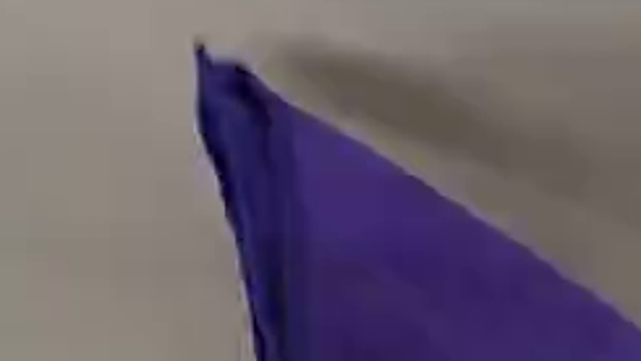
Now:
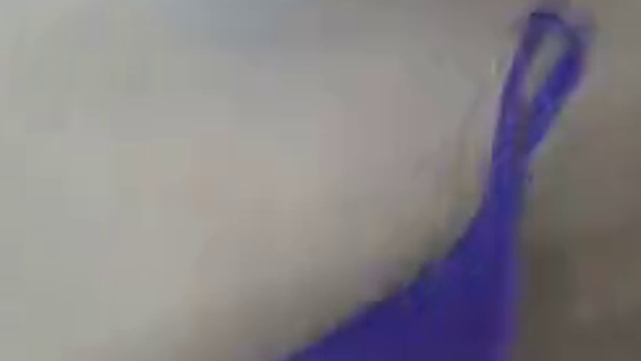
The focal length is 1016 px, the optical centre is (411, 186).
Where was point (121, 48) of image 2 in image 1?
out of view
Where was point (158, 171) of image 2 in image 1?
out of view
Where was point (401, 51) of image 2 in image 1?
out of view
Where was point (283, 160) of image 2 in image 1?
out of view
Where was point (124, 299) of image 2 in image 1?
out of view
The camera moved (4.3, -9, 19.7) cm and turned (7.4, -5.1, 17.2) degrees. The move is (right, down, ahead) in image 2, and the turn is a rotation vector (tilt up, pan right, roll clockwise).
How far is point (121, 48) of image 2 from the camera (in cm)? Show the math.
Match in image 1: out of view, so can't triangulate
Depth by eye ≈ 21.3 cm
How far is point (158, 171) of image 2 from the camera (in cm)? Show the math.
Match in image 1: out of view, so can't triangulate
Depth by eye ≈ 22.0 cm
